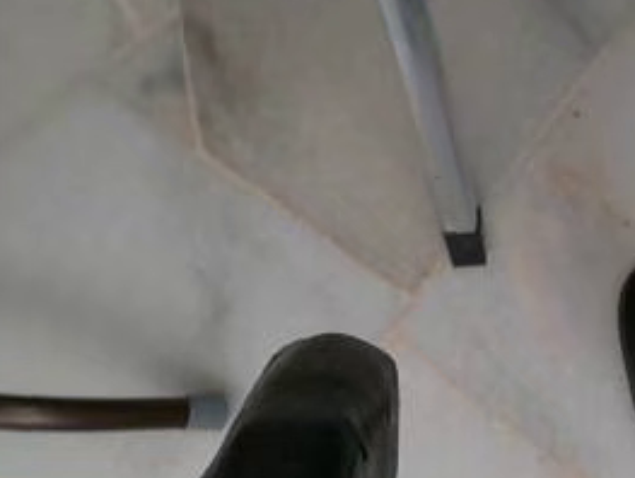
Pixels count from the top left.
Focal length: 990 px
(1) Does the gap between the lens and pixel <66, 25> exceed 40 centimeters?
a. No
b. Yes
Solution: b
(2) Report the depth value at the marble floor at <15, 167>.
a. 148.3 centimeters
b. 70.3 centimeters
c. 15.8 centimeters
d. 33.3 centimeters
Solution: b
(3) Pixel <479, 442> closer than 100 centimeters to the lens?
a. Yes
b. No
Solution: a
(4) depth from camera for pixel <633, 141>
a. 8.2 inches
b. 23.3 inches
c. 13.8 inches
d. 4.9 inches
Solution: b
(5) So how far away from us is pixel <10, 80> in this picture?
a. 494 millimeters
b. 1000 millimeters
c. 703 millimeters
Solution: c
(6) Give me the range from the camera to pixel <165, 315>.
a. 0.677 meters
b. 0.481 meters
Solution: a
